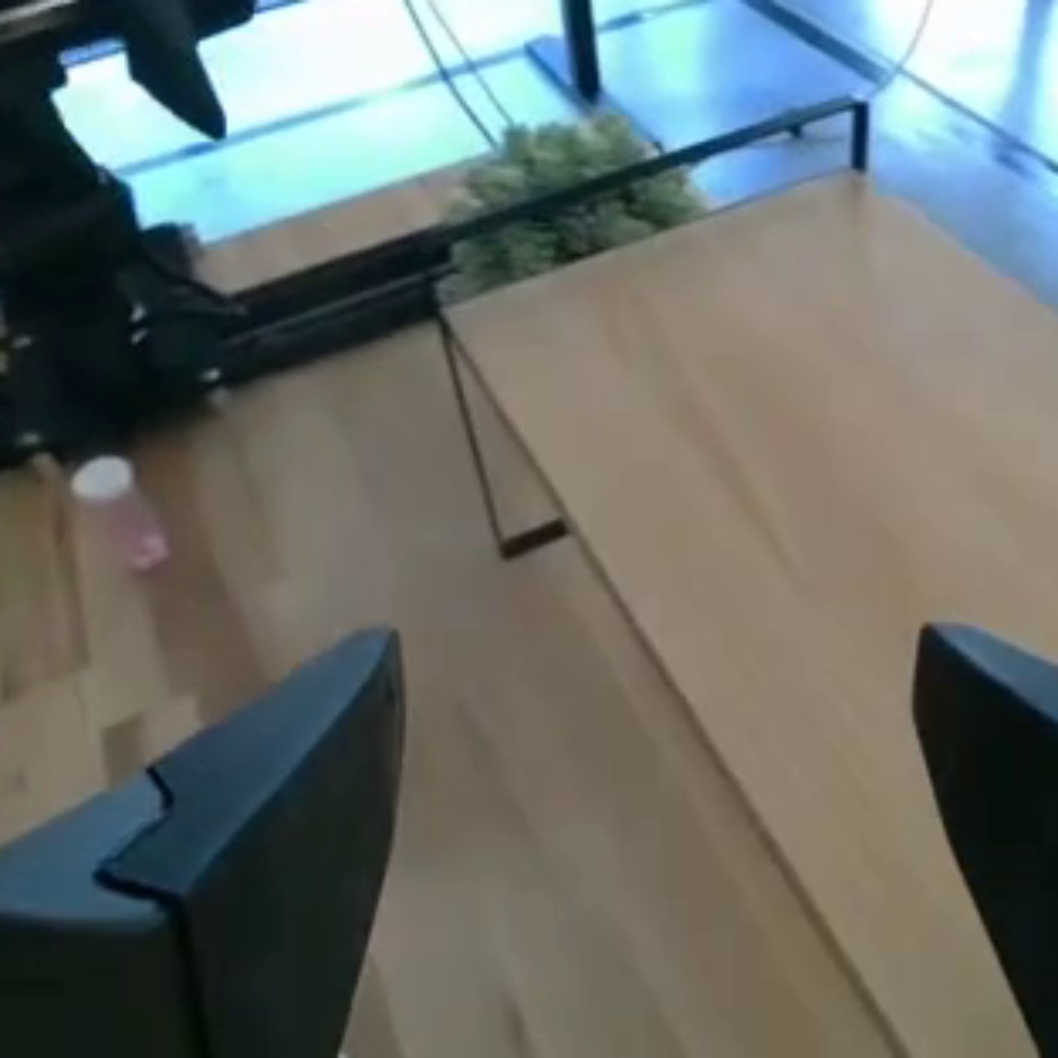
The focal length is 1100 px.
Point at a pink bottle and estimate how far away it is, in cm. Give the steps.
Pixel: (103, 481)
Opposite edges: (92, 460), (146, 568)
Apparent size = sqrt((146 - 92)^2 + (568 - 460)^2) = 121 px
Real size ≈ 6.4 cm
Distance from the camera = focal length * real size / apparent size = 1100 * 6.4 / 121 = 58.2 cm
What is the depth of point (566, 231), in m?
0.530
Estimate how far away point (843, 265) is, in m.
0.430
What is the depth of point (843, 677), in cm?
29.8
